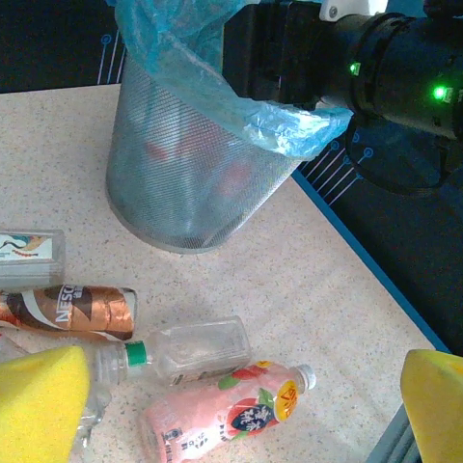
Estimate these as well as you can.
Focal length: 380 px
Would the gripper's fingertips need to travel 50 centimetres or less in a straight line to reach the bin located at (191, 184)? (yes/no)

Yes.

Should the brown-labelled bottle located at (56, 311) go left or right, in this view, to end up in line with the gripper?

Right.

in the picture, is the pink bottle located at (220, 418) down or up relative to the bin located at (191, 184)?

Down.

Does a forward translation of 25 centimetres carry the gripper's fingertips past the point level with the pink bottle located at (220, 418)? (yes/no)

Yes.

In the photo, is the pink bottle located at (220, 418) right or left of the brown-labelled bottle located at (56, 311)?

Right.

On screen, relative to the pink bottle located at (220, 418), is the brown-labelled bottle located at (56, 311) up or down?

Up.

